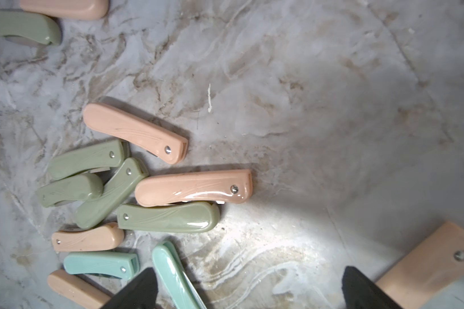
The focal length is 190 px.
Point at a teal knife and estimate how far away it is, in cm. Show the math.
Position in the image: (177, 285)
Edge pixels: (173, 302), (195, 289)
Size in pixels = √((195 - 173)² + (302 - 289)²) = 26 px
Physical size ≈ 2.2 cm
Depth = focal length · physical size / size in pixels = 190 · 2.2 / 26 = 16.1 cm
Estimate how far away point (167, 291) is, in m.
0.173
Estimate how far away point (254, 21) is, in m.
0.120
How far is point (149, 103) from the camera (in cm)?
15.3
